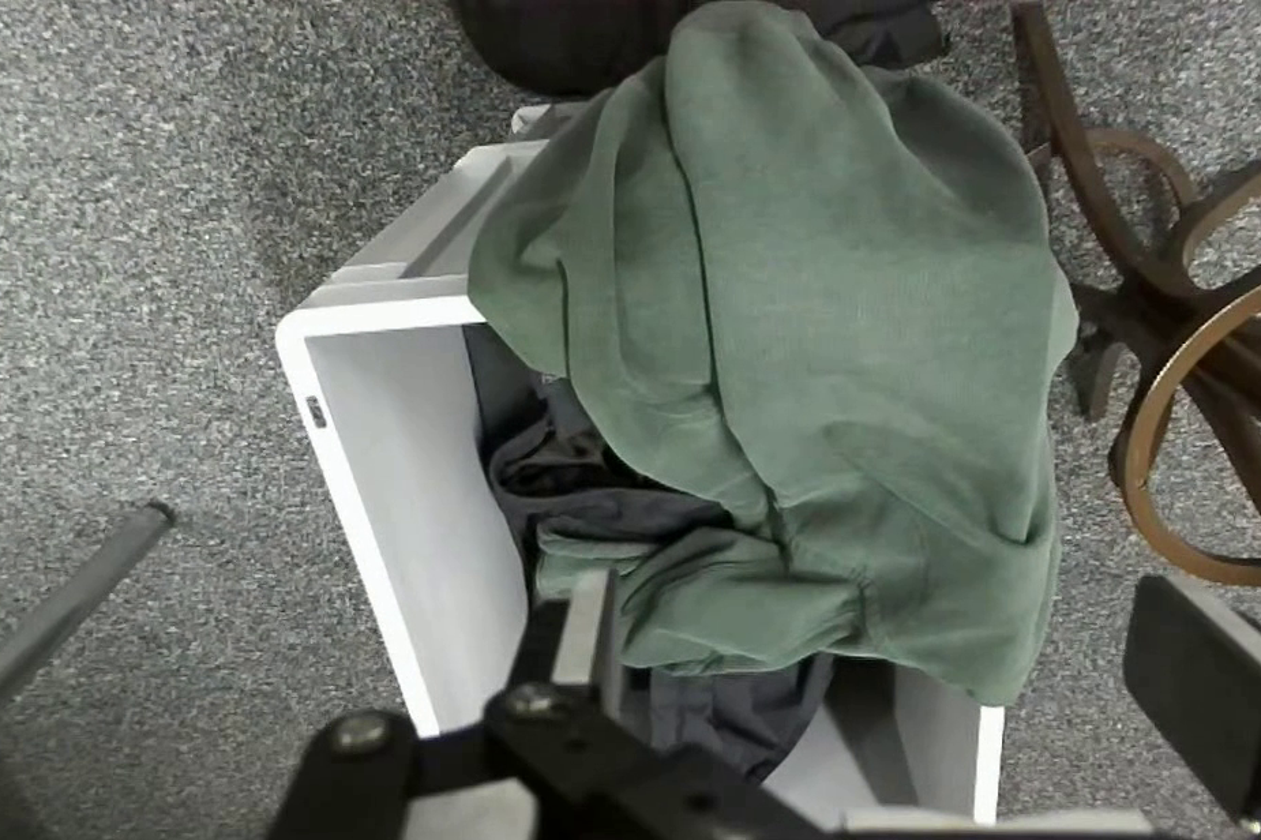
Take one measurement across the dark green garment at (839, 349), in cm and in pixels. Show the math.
True span ≈ 29.4 cm
Opposite edges: (482, 312), (1052, 372)
Span in the image = sqrt((1052 - 482)^2 + (372 - 312)^2) = 573 px
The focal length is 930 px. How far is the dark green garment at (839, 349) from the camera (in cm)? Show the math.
Depth = focal length * true span / span in the image = 930 * 29.4 / 573 = 47.7 cm
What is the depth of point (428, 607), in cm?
62.0
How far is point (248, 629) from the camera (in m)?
1.507
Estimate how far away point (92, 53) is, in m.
1.082
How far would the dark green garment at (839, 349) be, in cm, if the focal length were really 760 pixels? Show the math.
Depth = focal length * true span / span in the image = 760 * 29.4 / 573 = 39.0 cm
